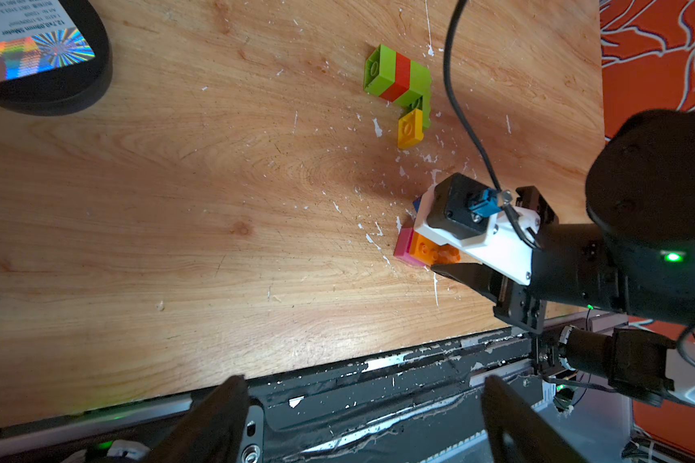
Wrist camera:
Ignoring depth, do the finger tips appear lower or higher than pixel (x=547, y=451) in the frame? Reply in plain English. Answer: In the frame, the finger tips appear higher than pixel (x=547, y=451).
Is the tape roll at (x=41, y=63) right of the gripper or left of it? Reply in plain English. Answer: To reach the tape roll at (x=41, y=63), the hand has to go left.
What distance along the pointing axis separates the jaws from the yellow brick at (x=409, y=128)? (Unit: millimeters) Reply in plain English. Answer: The yellow brick at (x=409, y=128) lies ahead of the gripper tips, along the gripper axis, by 256mm.
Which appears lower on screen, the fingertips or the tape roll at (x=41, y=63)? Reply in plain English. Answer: In the image, the fingertips appear lower than the tape roll at (x=41, y=63).
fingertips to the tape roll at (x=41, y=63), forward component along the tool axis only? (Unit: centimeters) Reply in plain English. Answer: The approach-axis offset between the TCP and the tape roll at (x=41, y=63) is 12.0cm.
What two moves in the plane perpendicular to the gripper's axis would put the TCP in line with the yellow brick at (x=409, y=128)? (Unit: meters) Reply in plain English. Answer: Aligning the claw with the yellow brick at (x=409, y=128) in the gripper's own frame takes 0.053m right and 0.051m up.
